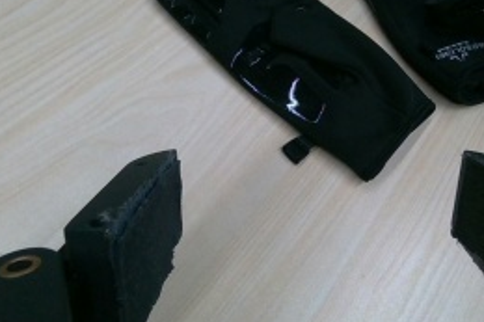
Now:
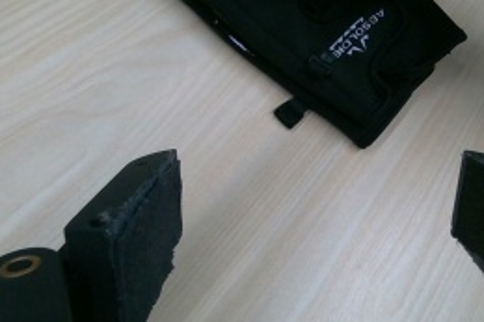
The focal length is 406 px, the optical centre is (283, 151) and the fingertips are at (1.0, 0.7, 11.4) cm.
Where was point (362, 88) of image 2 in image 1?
[365, 126]
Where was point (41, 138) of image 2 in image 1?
[80, 165]
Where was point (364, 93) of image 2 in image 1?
[366, 130]
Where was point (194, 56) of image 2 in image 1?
[211, 89]
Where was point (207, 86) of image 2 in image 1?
[223, 115]
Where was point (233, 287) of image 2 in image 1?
[249, 295]
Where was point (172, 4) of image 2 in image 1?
[190, 43]
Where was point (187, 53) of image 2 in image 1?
[205, 86]
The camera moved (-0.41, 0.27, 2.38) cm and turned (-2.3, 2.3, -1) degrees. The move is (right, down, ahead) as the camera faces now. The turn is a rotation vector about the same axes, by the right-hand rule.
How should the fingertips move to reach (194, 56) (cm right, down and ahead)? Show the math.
In image 1: (211, 89)
Lens distortion: small
Without the rotation = (211, 89) rotated by (2.3, -2.3, 1) degrees = (195, 70)
Disparity in y = 70 - 56 = 14 px
Pixels from centre = 70 - 151 = -81 px
Depth = (focal length * move down - pixels from centre * move ahead) / disparity = (406 * 0.27 - (-81) * 2.38) / 14 = (109.62 - (-192.78)) / 14 = 302.4 / 14 = 21.6 cm
Right of the camera = (x - centre x) * depth / focal length = (194 - 283) * 21.6 / 406 = -4.7 cm
Down from the camera = (y - centre y) * depth / focal length = (56 - 151) * 21.6 / 406 = -5.1 cm
Offset = (right, down, depth) - fingertips = (-4.7, -5.1, 21.6) - (1.0, 0.7, 11.4) = (-5.7, -5.8, 10.2) cm
Would the fingertips close on that exact spot? no
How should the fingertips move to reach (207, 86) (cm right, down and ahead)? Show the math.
In image 1: (223, 115)
Lens distortion: small
Without the rotation = (223, 115) rotated by (2.3, -2.3, 1) degrees = (207, 97)
Disparity in y = 97 - 86 = 11 px
Pixels from centre = 97 - 151 = -54 px
Depth = (focal length * move down - pixels from centre * move ahead) / disparity = (406 * 0.27 - (-54) * 2.38) / 11 = (109.62 - (-128.52)) / 11 = 238.14 / 11 = 21.6 cm
Right of the camera = (x - centre x) * depth / focal length = (207 - 283) * 21.6 / 406 = -4.0 cm
Down from the camera = (y - centre y) * depth / focal length = (86 - 151) * 21.6 / 406 = -3.5 cm
Offset = (right, down, depth) - fingertips = (-4.0, -3.5, 21.6) - (1.0, 0.7, 11.4) = (-5.0, -4.2, 10.2) cm
Would the fingertips close on that exact spot? no
